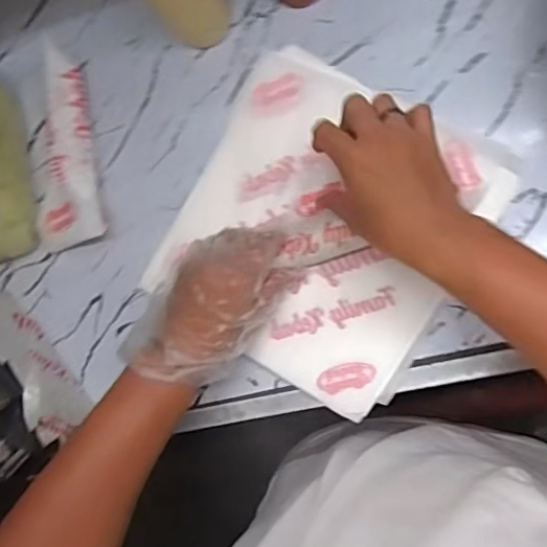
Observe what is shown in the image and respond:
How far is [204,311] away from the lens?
469mm

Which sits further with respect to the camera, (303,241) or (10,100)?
(10,100)

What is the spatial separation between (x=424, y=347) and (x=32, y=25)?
1.683 feet

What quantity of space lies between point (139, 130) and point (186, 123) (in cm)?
5.0

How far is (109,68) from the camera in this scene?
1.976ft

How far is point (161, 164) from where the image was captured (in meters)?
0.59

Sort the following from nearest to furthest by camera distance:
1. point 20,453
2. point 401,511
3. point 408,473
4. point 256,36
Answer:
point 401,511
point 408,473
point 20,453
point 256,36

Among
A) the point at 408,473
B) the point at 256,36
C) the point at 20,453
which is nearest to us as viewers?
the point at 408,473

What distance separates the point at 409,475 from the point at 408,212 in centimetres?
18.5

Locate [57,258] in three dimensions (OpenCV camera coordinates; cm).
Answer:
(-21.9, -1.3, 61.2)

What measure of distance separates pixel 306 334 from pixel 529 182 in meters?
0.23

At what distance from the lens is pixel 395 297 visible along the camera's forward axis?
1.683 ft

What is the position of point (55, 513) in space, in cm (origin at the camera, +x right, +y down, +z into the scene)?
(-14.9, 16.7, 40.5)

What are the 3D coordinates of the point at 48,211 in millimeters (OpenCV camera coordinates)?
(-219, -59, 592)

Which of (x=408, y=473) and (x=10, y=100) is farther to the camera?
(x=10, y=100)

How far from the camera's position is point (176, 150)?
58.9 cm

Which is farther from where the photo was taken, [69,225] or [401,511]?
[69,225]

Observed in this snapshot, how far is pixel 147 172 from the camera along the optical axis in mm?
592

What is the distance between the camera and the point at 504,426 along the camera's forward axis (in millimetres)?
912

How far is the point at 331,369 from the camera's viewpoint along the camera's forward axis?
20.42 inches

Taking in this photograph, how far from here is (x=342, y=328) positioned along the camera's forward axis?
0.52 m

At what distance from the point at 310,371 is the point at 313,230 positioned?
0.13m

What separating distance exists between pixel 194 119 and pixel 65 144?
12.6 cm
